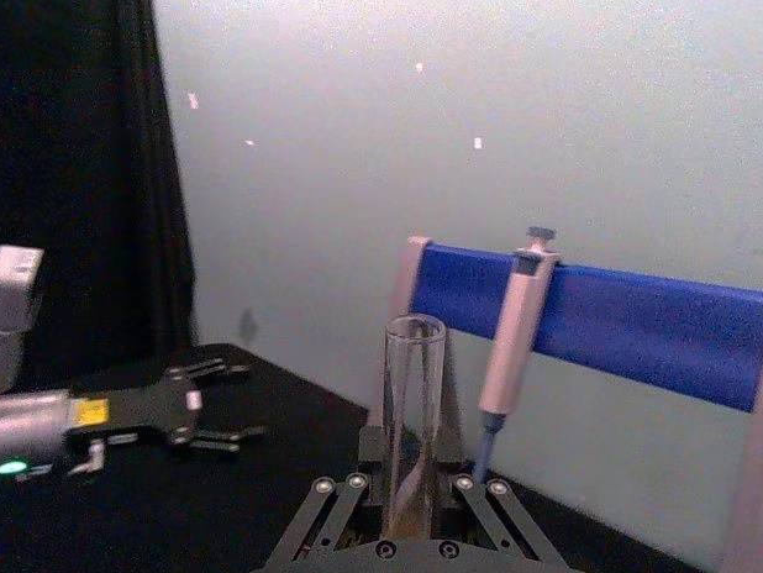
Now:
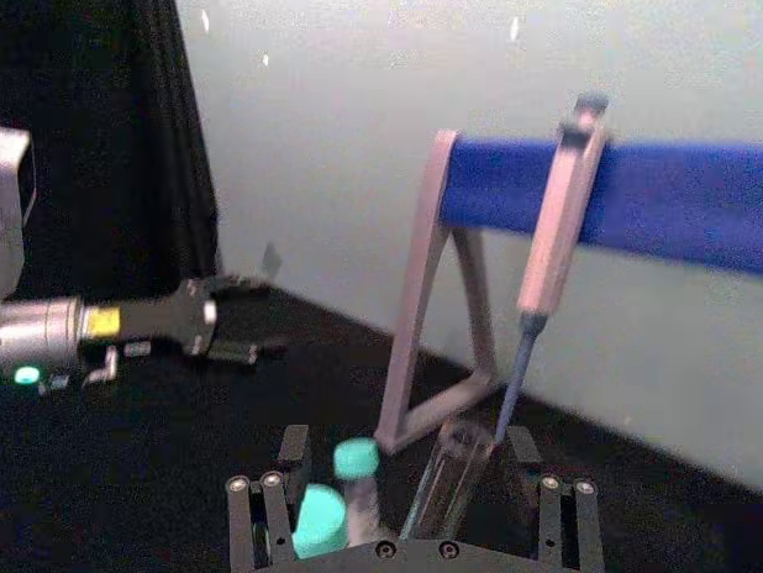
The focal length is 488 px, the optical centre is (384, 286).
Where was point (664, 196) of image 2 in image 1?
[604, 317]
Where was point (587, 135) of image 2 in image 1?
[538, 260]
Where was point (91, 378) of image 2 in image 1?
[76, 468]
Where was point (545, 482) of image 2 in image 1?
on the gripper
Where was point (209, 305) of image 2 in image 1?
[193, 393]
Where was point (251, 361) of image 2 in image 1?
[232, 449]
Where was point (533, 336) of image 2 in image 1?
[494, 432]
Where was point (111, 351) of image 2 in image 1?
[97, 441]
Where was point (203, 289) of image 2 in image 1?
[187, 376]
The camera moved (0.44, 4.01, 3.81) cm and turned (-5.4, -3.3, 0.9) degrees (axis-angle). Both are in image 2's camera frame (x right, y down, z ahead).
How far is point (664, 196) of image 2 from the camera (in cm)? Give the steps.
In image 1: (604, 317)
Lens distortion: small
With the camera's turn undone = (604, 317) rotated by (5.4, 3.3, -0.9) degrees = (639, 267)
Parallax in y = 267 − 196 = 71 px
Pixels from centre = 267 − 286 = -19 px
Depth = (focal length × move down − pixels from centre × move ahead) / parallax = (488 × 4.01 − (-19) × 3.81) / 71 = (1956.88 − (-72.39)) / 71 = 2029.27 / 71 = 28.6 cm
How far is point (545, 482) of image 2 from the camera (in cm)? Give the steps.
In image 1: it moves with the camera, so can't triangulate
Depth ≈ 13.8 cm
